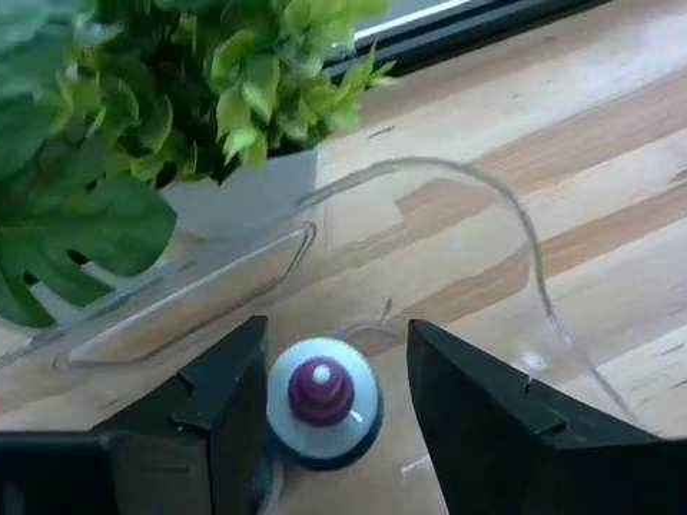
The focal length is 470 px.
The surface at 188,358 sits 0.207 metres from the camera.
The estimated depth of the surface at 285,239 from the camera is 0.236 metres.
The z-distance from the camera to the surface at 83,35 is 0.113 metres.
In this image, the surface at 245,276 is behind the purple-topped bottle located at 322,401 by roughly 0.123 metres.
